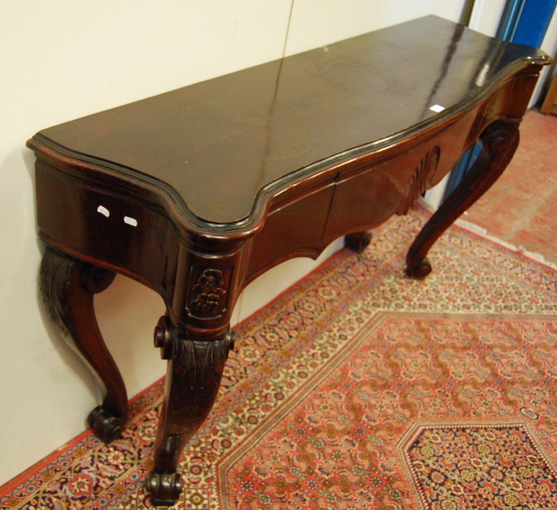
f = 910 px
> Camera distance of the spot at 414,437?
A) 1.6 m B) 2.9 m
B)
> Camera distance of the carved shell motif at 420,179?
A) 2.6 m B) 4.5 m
A)
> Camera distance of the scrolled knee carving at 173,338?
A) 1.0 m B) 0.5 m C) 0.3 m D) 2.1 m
D)
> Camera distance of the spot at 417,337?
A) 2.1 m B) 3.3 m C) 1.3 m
B)
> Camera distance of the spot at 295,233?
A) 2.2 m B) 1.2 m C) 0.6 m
A)
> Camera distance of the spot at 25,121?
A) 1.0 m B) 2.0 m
B)
